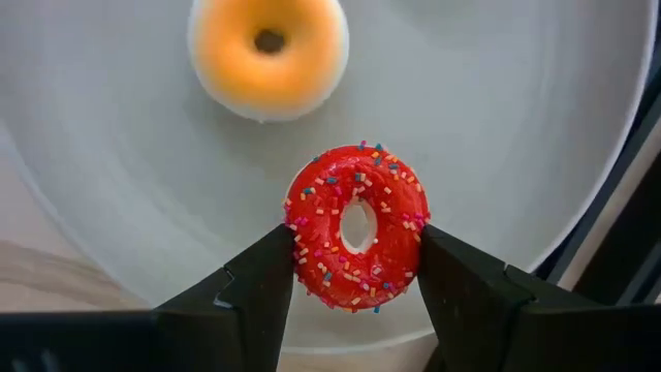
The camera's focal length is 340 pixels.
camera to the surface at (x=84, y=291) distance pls 0.132 m
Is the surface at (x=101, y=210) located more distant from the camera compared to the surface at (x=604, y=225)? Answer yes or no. no
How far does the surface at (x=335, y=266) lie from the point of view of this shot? 0.095 m
